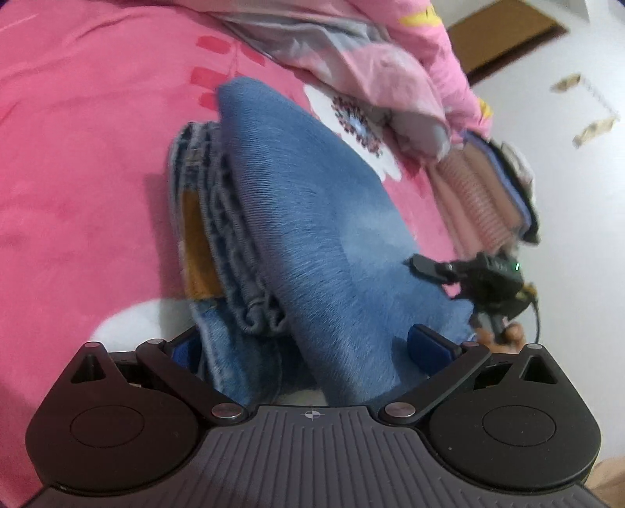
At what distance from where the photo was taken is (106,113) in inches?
5.37

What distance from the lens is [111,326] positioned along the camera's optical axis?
0.102m

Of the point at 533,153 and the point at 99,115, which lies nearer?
the point at 99,115

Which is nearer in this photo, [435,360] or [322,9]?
[435,360]

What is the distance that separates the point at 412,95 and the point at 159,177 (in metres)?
0.464

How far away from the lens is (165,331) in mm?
121

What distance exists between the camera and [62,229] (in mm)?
99

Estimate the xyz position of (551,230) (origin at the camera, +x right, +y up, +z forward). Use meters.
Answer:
(1.283, 0.146, 1.196)

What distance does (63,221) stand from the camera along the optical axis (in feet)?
0.328

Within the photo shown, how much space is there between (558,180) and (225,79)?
175.3cm

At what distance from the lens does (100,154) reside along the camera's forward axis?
4.99 inches

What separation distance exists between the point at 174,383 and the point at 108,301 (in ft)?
0.213

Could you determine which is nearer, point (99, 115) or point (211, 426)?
point (211, 426)

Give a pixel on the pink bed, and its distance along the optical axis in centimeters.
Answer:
[78,156], 11.5 centimeters

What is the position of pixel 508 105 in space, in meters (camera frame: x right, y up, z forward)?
(1.303, 1.018, 1.454)

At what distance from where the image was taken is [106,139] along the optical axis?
132 mm

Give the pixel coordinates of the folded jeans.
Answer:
(297, 218)

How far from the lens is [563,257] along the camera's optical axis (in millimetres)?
1126

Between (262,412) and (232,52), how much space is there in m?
0.387
